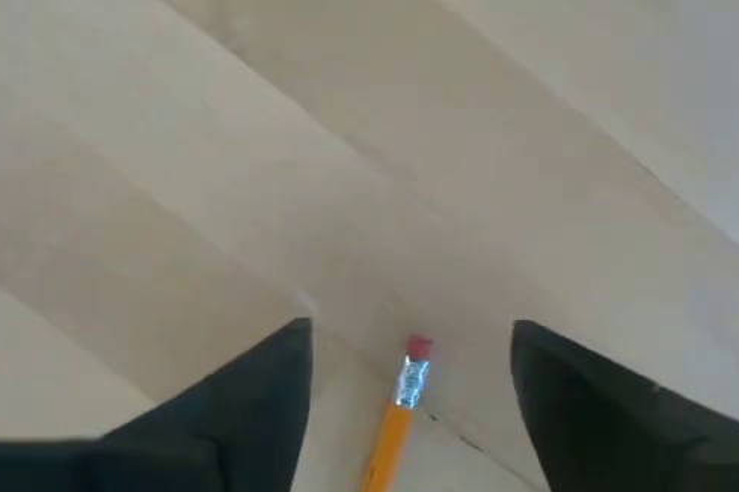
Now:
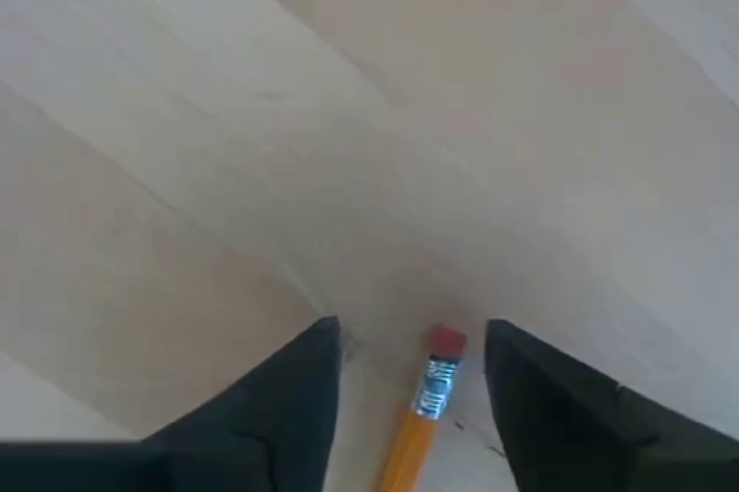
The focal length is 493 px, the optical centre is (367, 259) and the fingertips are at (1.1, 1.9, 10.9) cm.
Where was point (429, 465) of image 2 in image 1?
[406, 453]
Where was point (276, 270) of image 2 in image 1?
[289, 291]
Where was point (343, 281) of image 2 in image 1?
[339, 299]
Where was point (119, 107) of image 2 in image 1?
[179, 176]
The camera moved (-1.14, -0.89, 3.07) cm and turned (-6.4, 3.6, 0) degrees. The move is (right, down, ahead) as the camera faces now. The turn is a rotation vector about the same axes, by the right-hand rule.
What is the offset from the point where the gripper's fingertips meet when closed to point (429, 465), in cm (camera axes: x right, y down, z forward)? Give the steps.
Same point in image 1: (406, 453)
Lens distortion: small
Without the rotation = (406, 453) rotated by (6.4, -3.6, 0) degrees = (374, 391)
Disparity in y = 391 - 465 = -74 px
Pixels from centre = 391 - 259 = 132 px
Depth = (focal length * move down - pixels from centre * move ahead) / disparity = (493 * (-0.89) - 132 * 3.07) / (-74) = (-438.77 - 405.24) / (-74) = -844.01 / (-74) = 11.4 cm
Right of the camera = (x - centre x) * depth / focal length = (429 - 367) * 11.4 / 493 = 1.4 cm
Down from the camera = (y - centre y) * depth / focal length = (465 - 259) * 11.4 / 493 = 4.8 cm
From the fingertips = (right, down, depth) - fingertips = (1.4, 4.8, 11.4) - (1.1, 1.9, 10.9) = (0.3, 2.9, 0.5) cm
Would closing now pinch that exact spot? no
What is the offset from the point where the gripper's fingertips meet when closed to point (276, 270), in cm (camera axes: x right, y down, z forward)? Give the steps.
Same point in image 1: (289, 291)
Lens distortion: small
Without the rotation = (289, 291) rotated by (6.4, -3.6, 0) degrees = (257, 236)
Disparity in y = 236 - 270 = -34 px
Pixels from centre = 236 - 259 = -23 px
Depth = (focal length * move down - pixels from centre * move ahead) / disparity = (493 * (-0.89) - (-23) * 3.07) / (-34) = (-438.77 - (-70.61)) / (-34) = -368.16 / (-34) = 10.8 cm
Right of the camera = (x - centre x) * depth / focal length = (276 - 367) * 10.8 / 493 = -2.0 cm
Down from the camera = (y - centre y) * depth / focal length = (270 - 259) * 10.8 / 493 = 0.2 cm
From the fingertips = (right, down, depth) - fingertips = (-2.0, 0.2, 10.8) - (1.1, 1.9, 10.9) = (-3.1, -1.7, -0.1) cm
Would closing now pinch that exact spot? maybe
